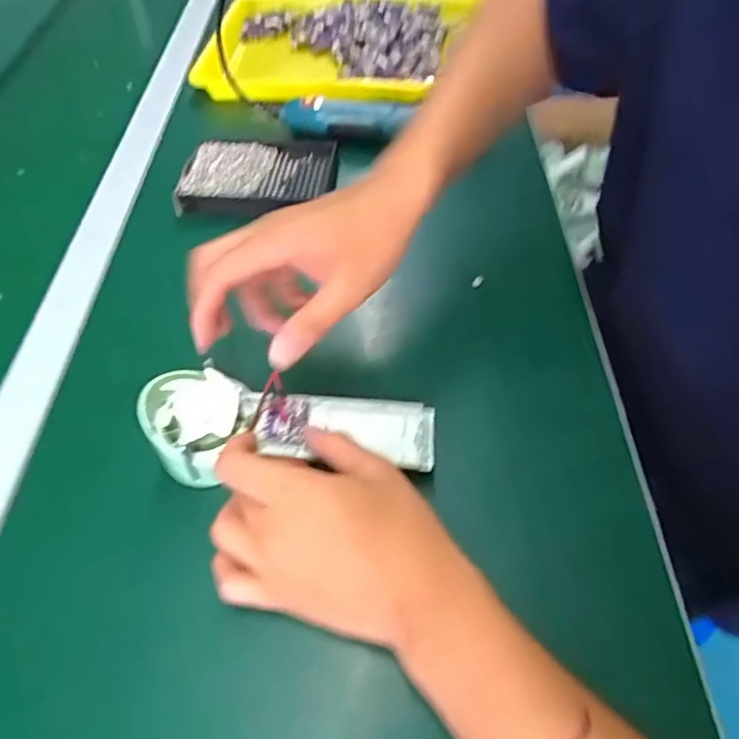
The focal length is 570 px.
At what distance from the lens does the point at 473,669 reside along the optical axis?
25.5 cm

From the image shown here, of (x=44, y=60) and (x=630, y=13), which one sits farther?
(x=44, y=60)

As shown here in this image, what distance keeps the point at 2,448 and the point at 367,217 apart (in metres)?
0.300

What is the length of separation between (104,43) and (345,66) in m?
0.637

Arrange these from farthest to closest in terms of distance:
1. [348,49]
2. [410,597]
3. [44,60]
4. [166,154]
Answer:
[44,60] → [348,49] → [166,154] → [410,597]

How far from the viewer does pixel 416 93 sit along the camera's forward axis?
60.0 centimetres

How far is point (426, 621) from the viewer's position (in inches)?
10.40

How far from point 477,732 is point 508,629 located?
0.047 metres

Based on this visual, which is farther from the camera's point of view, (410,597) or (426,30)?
(426,30)

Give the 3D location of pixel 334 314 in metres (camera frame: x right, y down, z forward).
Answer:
(-0.021, -0.032, 0.334)

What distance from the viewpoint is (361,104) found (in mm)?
579

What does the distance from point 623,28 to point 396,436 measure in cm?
26.2

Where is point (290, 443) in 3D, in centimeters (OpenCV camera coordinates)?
(-4.9, 4.5, 35.0)

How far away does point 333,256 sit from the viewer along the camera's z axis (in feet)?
1.073

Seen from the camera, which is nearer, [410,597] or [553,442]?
[410,597]

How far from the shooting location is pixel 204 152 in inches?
21.27

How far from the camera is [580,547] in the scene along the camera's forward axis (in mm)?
328

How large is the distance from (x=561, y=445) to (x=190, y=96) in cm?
55.0

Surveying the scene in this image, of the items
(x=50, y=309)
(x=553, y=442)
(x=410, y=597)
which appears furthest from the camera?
(x=50, y=309)

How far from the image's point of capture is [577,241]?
112.1 cm

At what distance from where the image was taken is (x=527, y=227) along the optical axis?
442 mm

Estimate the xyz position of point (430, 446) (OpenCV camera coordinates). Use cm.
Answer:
(3.8, 4.8, 35.4)

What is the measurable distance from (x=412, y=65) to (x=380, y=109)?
5.15 inches
